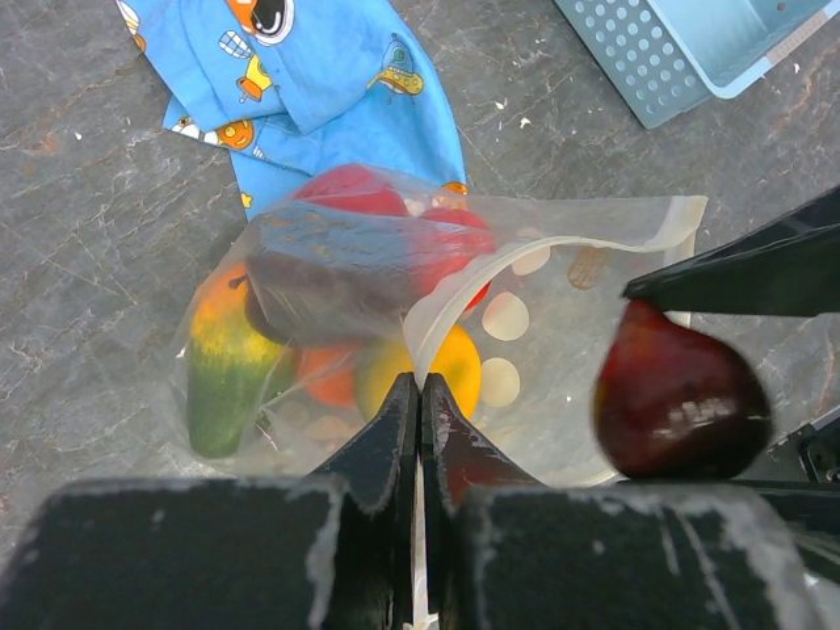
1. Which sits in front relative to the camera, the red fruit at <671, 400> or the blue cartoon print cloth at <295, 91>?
red fruit
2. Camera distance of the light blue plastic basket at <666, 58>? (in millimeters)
390
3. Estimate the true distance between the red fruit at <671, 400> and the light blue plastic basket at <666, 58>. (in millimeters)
352
